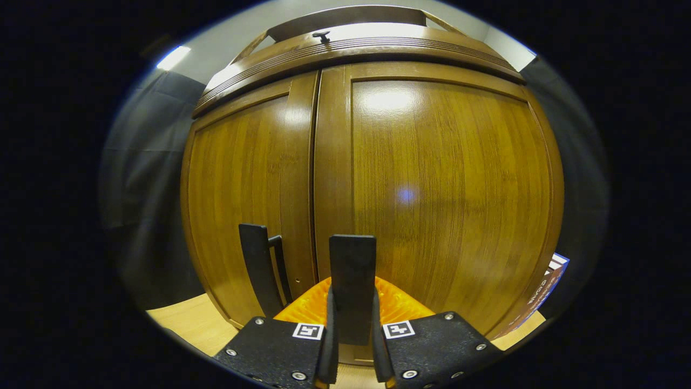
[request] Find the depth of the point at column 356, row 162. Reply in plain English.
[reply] About 14.4 cm.
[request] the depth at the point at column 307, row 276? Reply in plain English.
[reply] About 15.3 cm.
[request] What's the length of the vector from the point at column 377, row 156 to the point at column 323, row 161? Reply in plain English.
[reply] I get 4.8 cm.
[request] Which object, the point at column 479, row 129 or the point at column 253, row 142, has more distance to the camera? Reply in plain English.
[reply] The point at column 253, row 142 is further away.
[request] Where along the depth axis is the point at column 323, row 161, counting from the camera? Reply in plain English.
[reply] Roughly 15.0 cm from the viewpoint.
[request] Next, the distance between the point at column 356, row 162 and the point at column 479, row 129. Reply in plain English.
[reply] Roughly 12.5 cm.
